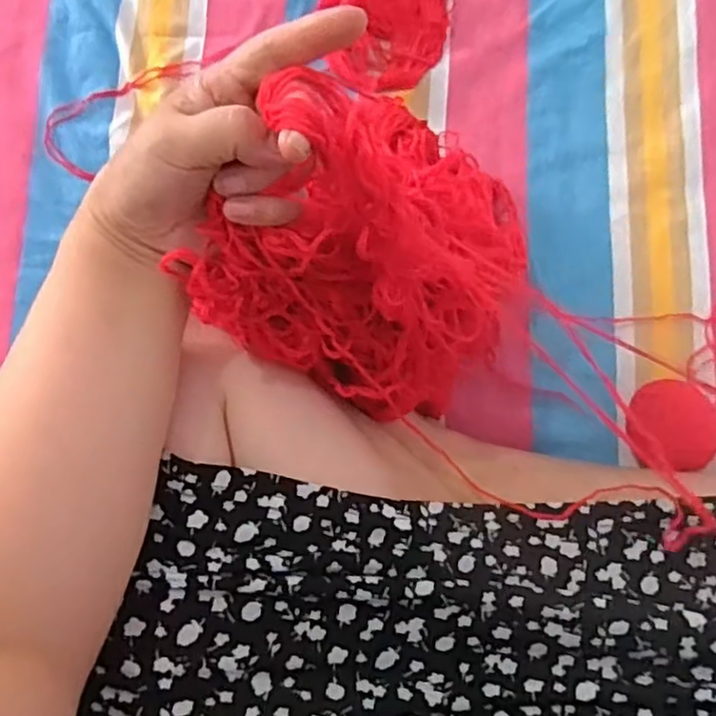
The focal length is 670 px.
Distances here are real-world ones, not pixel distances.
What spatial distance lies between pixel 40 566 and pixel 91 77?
1.381 feet

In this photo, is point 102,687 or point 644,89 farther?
point 644,89

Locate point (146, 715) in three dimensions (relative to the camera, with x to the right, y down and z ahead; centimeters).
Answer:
(-10.3, 17.4, 32.6)

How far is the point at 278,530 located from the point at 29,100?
16.63 inches

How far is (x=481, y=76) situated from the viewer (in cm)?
54.9

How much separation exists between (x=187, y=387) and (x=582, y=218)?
13.81 inches

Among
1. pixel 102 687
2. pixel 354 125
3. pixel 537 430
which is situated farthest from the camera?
pixel 537 430

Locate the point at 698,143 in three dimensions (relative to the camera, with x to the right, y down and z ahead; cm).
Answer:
(27.6, -17.4, 54.0)

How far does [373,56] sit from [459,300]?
0.858 feet

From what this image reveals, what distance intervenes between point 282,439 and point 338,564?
0.239 ft

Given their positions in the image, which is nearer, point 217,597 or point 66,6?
point 217,597

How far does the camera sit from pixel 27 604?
281 mm

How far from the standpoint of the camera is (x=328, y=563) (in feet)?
1.16

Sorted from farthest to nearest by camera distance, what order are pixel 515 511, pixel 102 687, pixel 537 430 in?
pixel 537 430
pixel 515 511
pixel 102 687

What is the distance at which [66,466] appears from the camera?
0.29 m

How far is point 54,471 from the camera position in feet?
0.95

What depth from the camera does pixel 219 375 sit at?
0.36m

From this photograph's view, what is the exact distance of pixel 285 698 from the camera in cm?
34.4

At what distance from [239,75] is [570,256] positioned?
0.33m

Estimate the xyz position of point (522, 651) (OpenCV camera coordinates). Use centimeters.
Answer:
(8.9, 16.0, 36.4)

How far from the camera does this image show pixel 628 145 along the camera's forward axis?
53.9 centimetres

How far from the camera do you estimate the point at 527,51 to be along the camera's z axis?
55.2 cm

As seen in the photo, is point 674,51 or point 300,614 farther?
point 674,51
